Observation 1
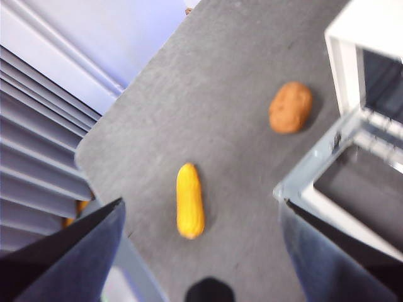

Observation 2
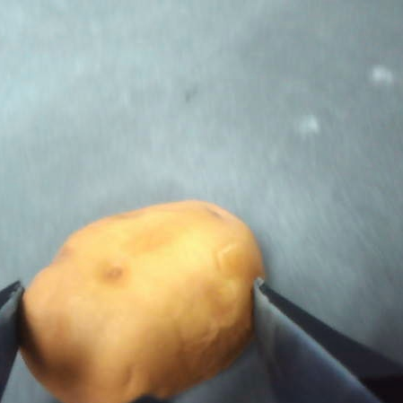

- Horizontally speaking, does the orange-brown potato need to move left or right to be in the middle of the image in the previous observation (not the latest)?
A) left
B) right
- A
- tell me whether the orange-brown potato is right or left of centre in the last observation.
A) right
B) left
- B
